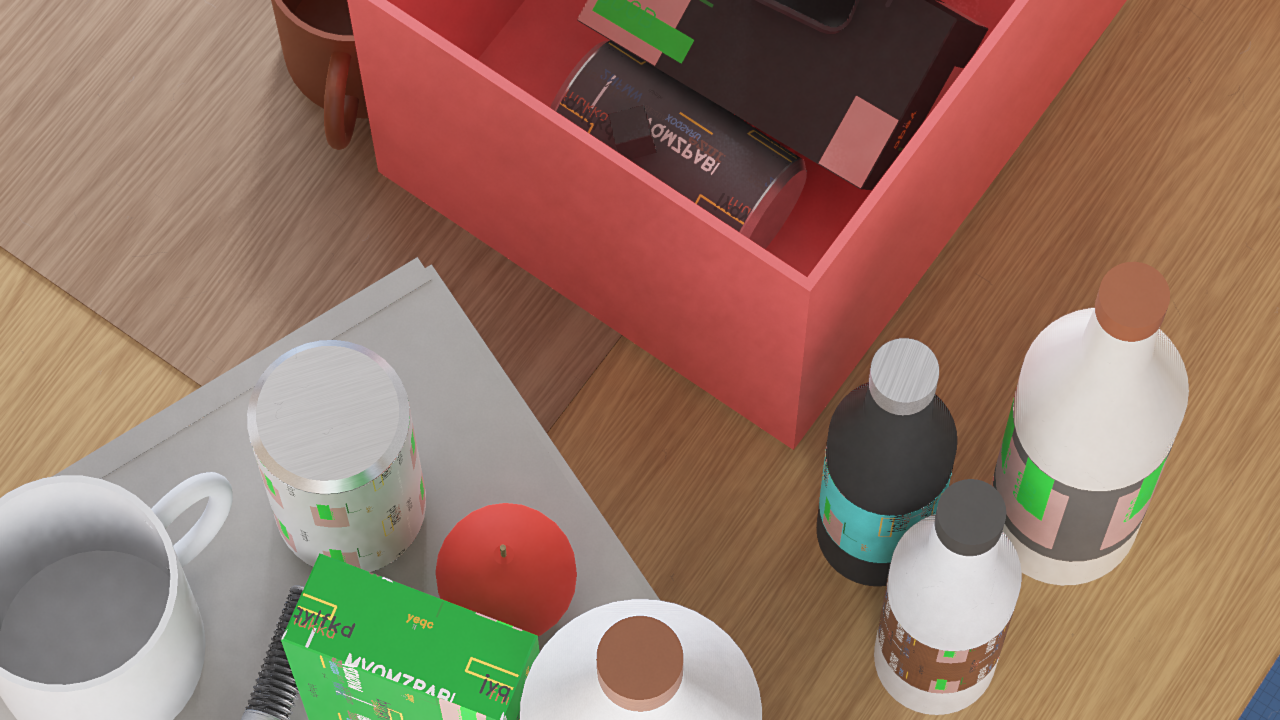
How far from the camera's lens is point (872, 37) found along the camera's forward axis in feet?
6.026

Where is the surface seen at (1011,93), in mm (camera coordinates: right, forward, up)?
(180, 1827, 129)

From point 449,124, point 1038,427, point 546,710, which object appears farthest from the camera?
point 449,124

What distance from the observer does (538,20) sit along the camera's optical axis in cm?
195.9

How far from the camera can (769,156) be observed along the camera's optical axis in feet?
6.119

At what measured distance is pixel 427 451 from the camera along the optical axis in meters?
1.643

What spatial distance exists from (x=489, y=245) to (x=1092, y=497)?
36.4cm

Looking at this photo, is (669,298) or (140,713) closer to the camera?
(140,713)

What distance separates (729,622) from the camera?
1.852 m

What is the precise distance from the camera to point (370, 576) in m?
1.431

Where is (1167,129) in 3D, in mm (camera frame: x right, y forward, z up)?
(272, 1942, 119)

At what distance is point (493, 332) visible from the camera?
1903mm

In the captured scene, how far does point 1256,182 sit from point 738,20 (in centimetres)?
28.8

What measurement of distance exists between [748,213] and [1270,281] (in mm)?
275

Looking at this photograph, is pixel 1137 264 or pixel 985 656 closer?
pixel 1137 264

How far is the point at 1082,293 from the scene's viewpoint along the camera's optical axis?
1911 millimetres

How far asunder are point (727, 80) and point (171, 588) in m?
0.473
